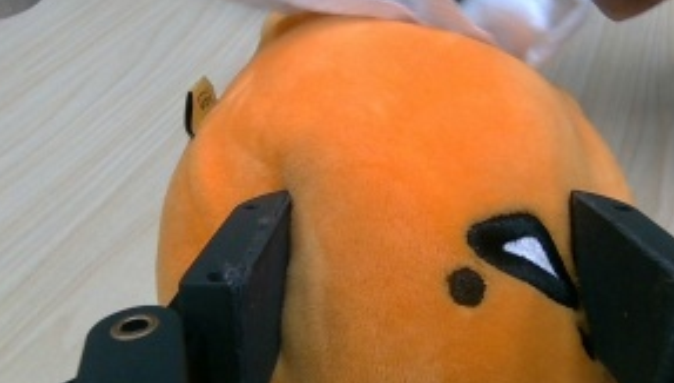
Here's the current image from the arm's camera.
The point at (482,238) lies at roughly 8.2 cm from the camera.
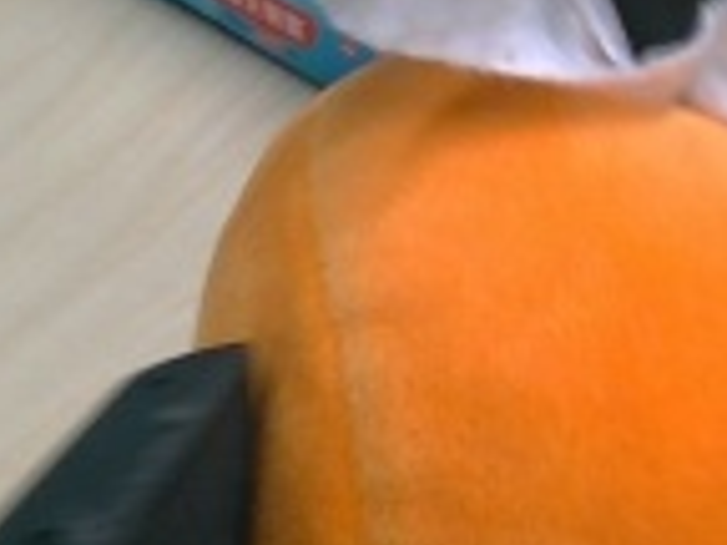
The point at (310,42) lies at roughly 32.5 cm from the camera.
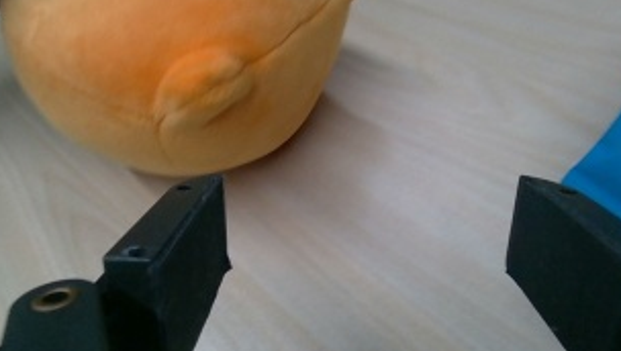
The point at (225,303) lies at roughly 17.0 cm from the camera.
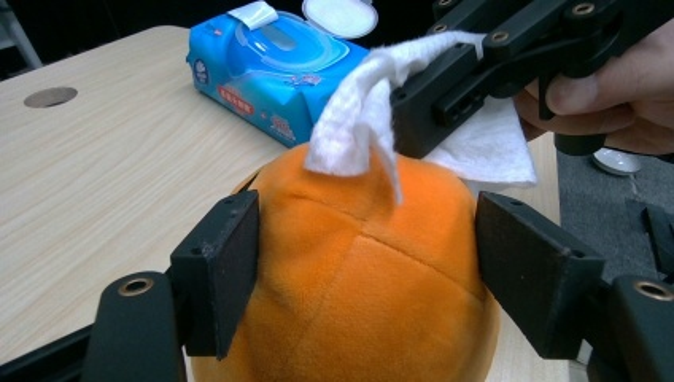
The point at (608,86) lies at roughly 12.2 cm from the camera.
